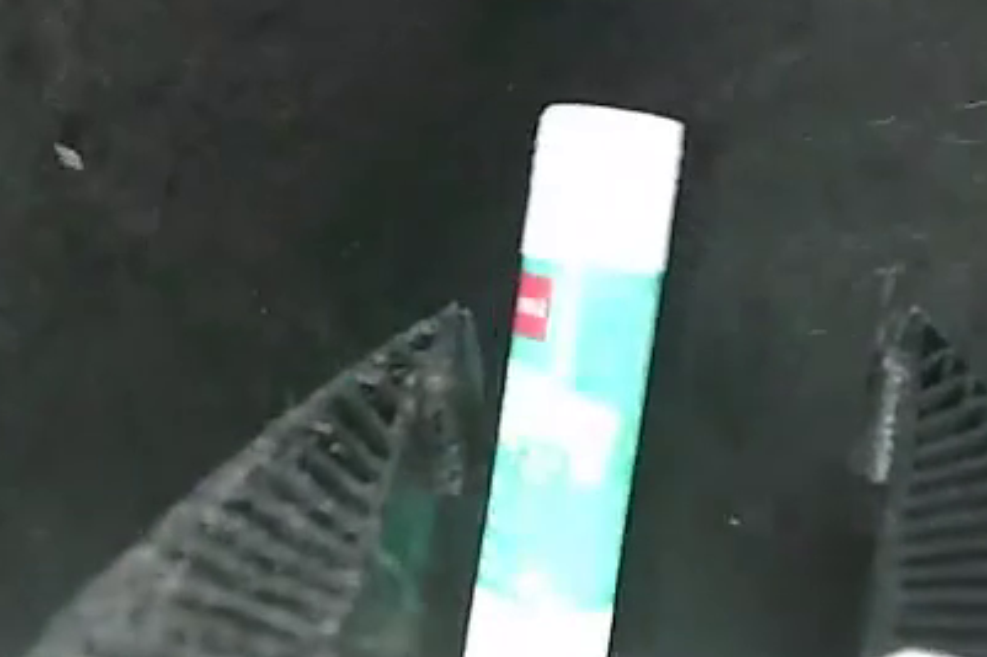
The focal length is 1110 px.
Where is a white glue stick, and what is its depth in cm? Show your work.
Pixel: (569, 417)
Endpoints: (503, 399), (641, 419)
Size in the image = √((641 − 503)² + (419 − 399)²) = 139 px
Actual size ≈ 2.0 cm
Depth = focal length × actual size ÷ size in the image = 1110 × 2.0 ÷ 139 = 16.0 cm
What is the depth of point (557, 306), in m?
0.157
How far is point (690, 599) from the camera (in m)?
0.173
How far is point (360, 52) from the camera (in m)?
0.176
